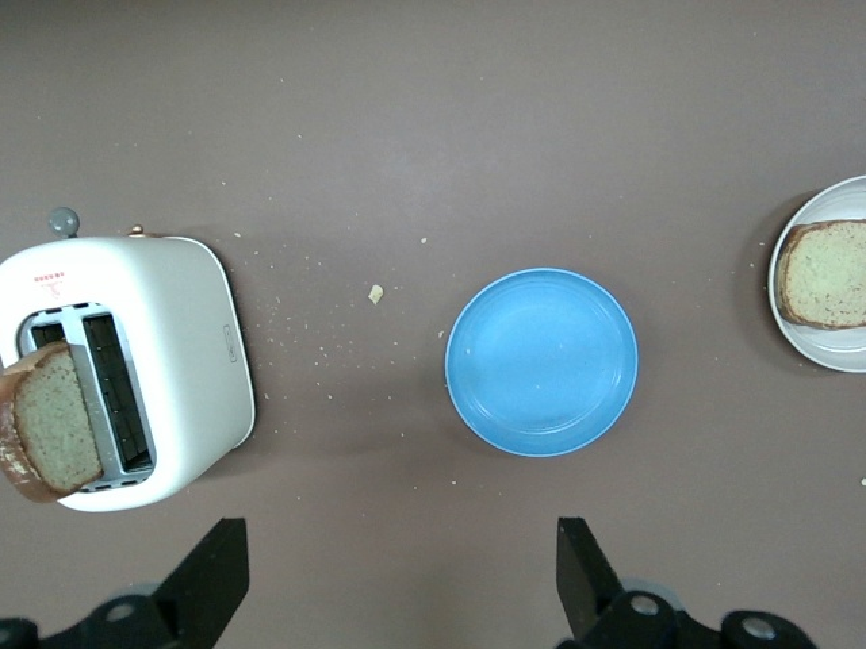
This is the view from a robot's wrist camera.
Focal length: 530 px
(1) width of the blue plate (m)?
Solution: 0.198
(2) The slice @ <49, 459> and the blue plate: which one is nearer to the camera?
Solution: slice
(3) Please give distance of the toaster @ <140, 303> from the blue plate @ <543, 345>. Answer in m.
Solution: 0.375
